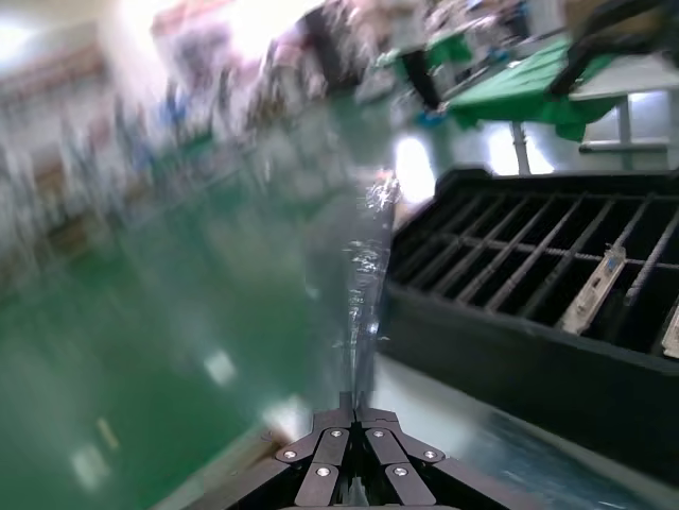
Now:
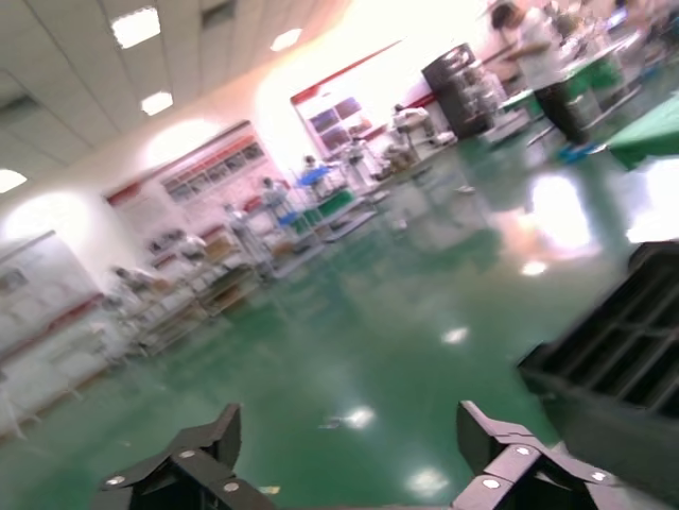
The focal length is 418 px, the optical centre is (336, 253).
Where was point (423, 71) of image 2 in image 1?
[304, 14]
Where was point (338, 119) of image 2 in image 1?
[208, 48]
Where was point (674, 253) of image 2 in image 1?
[472, 176]
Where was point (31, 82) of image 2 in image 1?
out of view
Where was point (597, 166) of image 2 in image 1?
[447, 130]
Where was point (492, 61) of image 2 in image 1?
[368, 19]
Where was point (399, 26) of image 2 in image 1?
out of view
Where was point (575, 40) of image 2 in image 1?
[442, 10]
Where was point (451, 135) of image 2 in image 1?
[323, 81]
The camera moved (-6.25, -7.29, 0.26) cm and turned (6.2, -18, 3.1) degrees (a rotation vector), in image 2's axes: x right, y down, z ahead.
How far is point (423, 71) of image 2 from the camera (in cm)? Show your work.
Same point in image 1: (304, 14)
Lens distortion: small
With the camera's turn undone = (304, 14) rotated by (-6.2, 18, -3.1) degrees = (424, 65)
Parallax in y = 65 - 71 = -6 px, too small to triangulate
Estimated depth ≈ 724.2 cm
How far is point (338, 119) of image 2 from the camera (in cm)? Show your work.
Same point in image 1: (208, 48)
Lens distortion: small
With the camera's turn undone = (208, 48) rotated by (-6.2, 18, -3.1) degrees = (337, 113)
Parallax in y = 113 - 119 = -6 px, too small to triangulate
Estimated depth ≈ 715.8 cm
